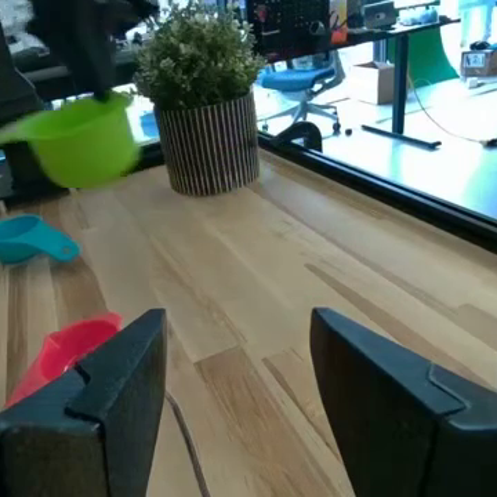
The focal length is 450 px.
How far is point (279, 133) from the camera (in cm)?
70.5
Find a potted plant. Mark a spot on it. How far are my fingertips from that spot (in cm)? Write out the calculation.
Where the fingertips would meet: pixel (244, 326), depth ≈ 10.9 cm
Potted plant: pixel (200, 64), depth ≈ 51.1 cm
Ahead = object depth - fingertip depth = 51.1 - 10.9 = 40.2 cm
Right of the fingertips ≈ -1.1 cm
Down from the fingertips ≈ -23.3 cm
Straight-line distance = sqrt(ahead^2 + right^2 + down^2) = sqrt(40.2^2 + (-1.1)^2 + (-23.3)^2) = 46.5 cm
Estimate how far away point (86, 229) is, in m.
0.566
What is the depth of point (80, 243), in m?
0.531
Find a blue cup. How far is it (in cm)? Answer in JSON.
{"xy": [20, 236], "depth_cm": 49.2}
